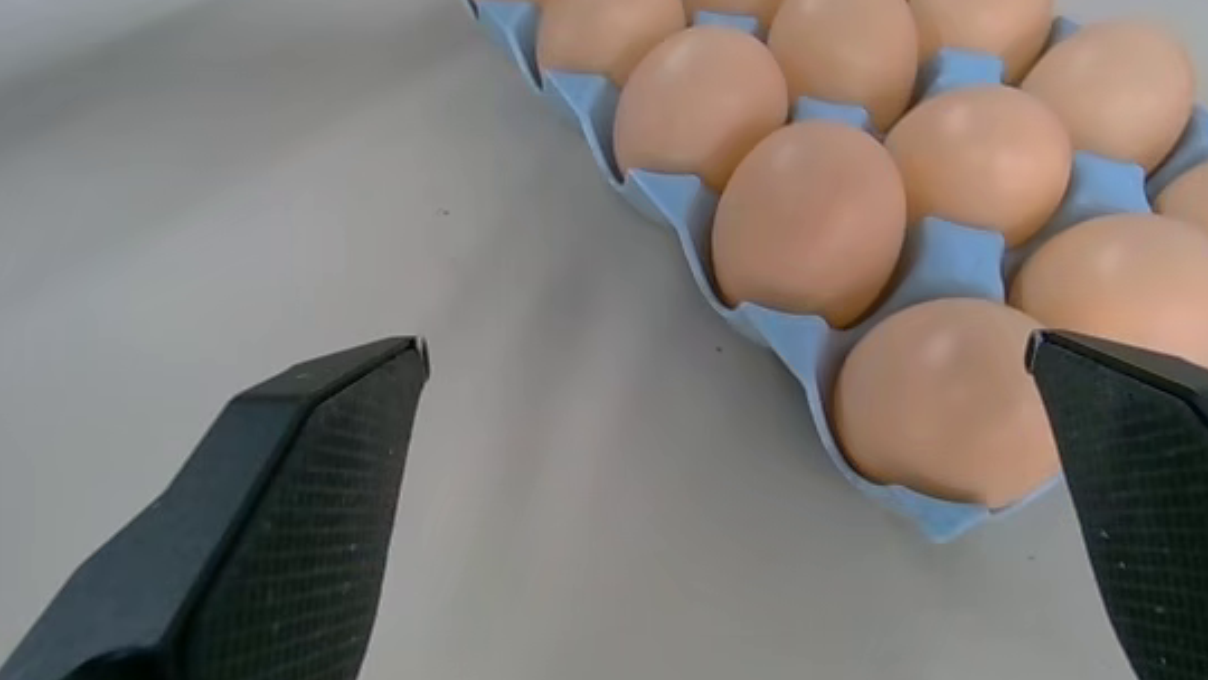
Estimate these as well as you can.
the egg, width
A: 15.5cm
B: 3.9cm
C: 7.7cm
B
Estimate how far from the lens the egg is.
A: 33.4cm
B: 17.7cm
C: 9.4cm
B
